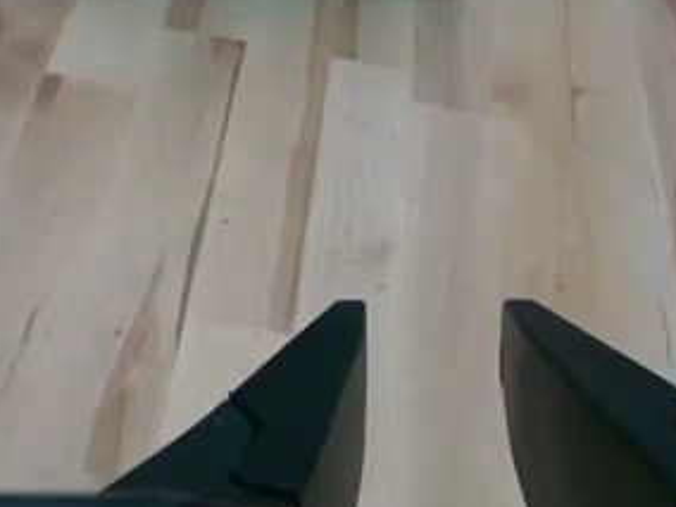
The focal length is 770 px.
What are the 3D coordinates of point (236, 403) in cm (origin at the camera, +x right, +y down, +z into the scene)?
(-0.9, 1.4, 7.5)

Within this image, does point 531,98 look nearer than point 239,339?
No

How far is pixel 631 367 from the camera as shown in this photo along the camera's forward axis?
83 millimetres

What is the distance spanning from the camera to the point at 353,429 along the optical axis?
86 millimetres

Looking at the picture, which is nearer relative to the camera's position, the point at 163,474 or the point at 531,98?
the point at 163,474

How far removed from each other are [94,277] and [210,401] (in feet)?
0.23

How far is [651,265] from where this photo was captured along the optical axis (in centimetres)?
36.1

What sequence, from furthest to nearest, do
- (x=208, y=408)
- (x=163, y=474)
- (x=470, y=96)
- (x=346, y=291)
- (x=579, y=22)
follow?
(x=579, y=22) > (x=470, y=96) > (x=346, y=291) > (x=208, y=408) > (x=163, y=474)

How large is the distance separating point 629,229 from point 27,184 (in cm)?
27.7

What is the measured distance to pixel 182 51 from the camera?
380 mm

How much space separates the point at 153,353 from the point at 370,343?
0.280 feet

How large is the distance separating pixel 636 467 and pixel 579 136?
1.162ft

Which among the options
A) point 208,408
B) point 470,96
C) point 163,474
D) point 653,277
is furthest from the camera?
point 470,96

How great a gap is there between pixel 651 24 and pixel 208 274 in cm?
31.2

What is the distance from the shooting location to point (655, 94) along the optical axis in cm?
42.1

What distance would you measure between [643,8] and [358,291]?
0.28 metres

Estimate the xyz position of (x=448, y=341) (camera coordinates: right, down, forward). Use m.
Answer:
(0.047, 0.036, 0.325)

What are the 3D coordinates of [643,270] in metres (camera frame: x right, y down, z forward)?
(0.145, 0.008, 0.360)

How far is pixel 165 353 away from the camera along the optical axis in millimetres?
303

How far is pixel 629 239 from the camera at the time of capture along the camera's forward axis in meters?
0.37

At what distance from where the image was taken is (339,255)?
1.106 feet

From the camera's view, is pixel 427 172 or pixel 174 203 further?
pixel 427 172

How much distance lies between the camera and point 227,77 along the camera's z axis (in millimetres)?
376
